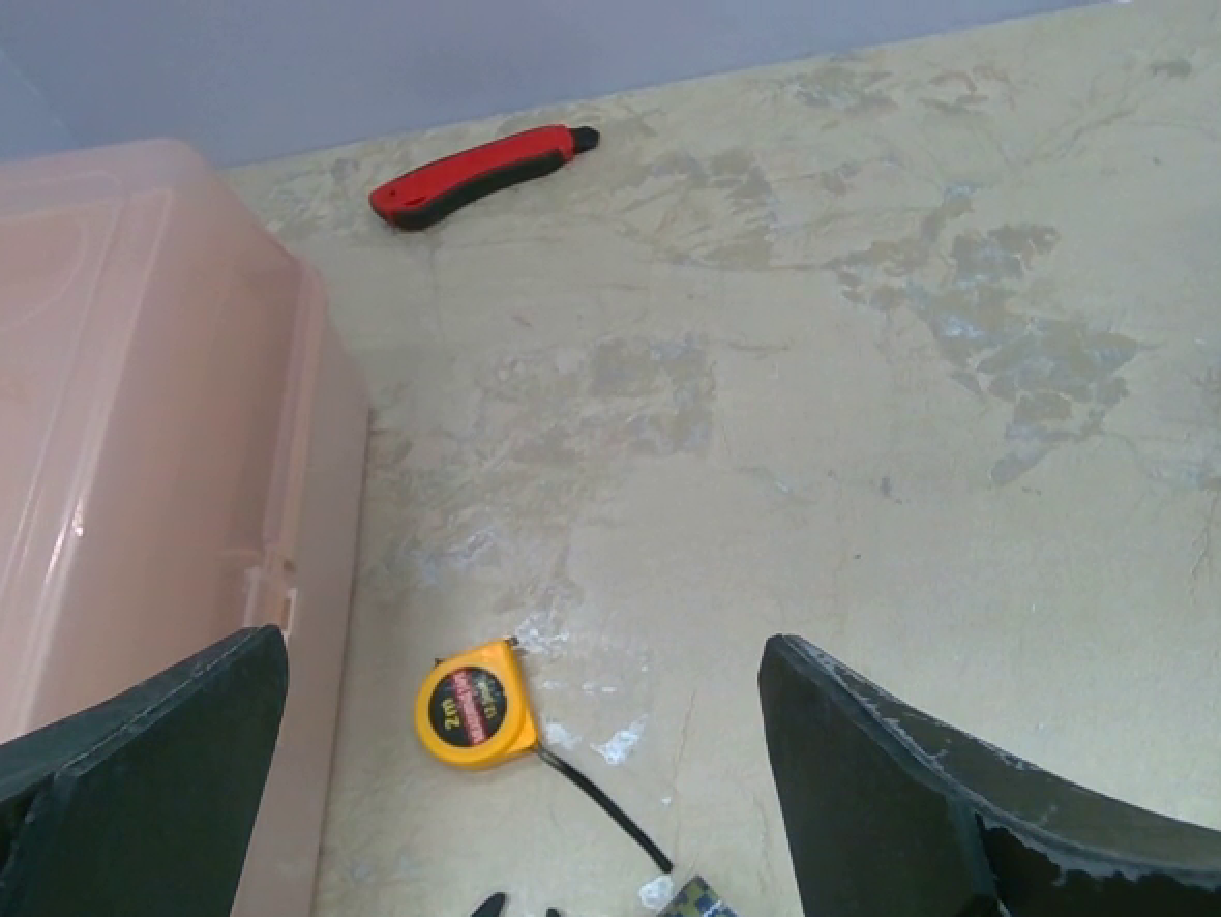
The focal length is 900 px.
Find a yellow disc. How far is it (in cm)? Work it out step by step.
Position in the image: (472, 702)
Opposite edges: (455, 656), (487, 766)
Apparent size = √((487 − 455)² + (766 − 656)²) = 115 px
Actual size ≈ 5.6 cm
Distance from the camera = focal length × actual size ÷ apparent size = 900 × 5.6 ÷ 115 = 43.8 cm
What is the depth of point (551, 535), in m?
0.493
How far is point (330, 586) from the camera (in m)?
0.460
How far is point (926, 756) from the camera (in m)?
0.090
